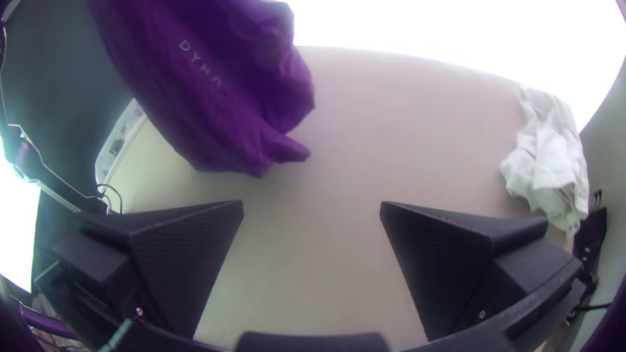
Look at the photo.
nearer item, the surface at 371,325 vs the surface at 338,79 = surface at 371,325
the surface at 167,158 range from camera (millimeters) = 495
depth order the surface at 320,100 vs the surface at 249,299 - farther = surface at 320,100
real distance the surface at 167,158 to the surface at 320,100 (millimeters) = 417
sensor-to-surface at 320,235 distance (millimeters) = 303
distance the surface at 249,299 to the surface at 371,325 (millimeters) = 183
